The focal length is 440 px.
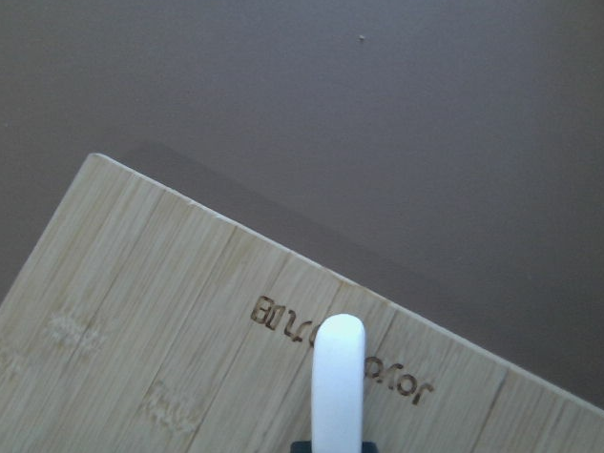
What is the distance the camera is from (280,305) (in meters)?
0.16

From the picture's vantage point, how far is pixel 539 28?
0.19 metres

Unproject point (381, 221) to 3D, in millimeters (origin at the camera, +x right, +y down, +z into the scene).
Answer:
(33, -2, 183)

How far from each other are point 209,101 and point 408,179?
0.09 m

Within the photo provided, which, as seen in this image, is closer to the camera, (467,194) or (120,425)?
(120,425)

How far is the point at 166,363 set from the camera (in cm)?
15.9

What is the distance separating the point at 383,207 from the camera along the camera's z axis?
0.603 ft

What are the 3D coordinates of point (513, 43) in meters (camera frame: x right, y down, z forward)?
(0.092, -0.080, 0.193)

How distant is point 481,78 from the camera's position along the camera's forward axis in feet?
0.63

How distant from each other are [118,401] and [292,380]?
0.06 m

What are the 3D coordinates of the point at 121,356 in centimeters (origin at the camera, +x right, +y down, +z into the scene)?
(-6.5, 4.7, 16.0)

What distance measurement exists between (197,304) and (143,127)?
81 millimetres

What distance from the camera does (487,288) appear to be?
0.587ft

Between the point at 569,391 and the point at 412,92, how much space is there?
13.7 centimetres

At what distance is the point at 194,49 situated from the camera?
0.19 metres

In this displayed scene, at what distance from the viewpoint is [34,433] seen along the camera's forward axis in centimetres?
15.7

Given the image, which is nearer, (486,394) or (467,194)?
(486,394)

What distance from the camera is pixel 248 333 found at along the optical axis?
161mm

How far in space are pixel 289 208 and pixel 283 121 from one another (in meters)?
0.04

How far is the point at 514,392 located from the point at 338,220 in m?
0.09

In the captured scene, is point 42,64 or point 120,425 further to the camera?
point 42,64
